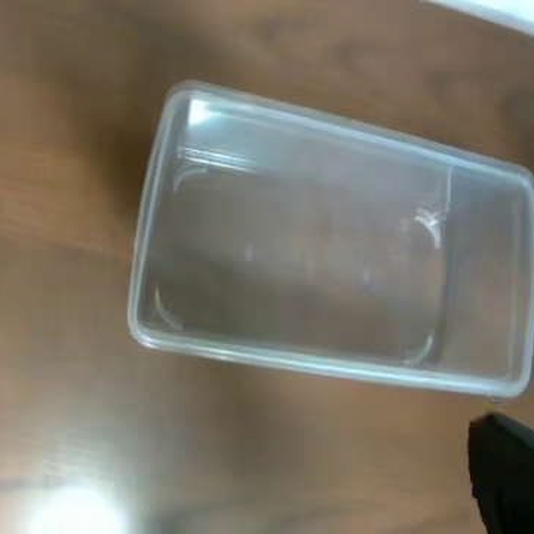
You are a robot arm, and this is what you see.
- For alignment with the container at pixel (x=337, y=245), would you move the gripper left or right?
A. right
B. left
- A
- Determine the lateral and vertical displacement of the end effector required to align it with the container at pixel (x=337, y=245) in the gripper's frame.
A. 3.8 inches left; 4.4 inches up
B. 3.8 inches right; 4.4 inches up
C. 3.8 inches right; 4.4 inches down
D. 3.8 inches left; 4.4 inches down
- C
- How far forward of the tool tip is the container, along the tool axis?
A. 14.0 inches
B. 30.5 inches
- A
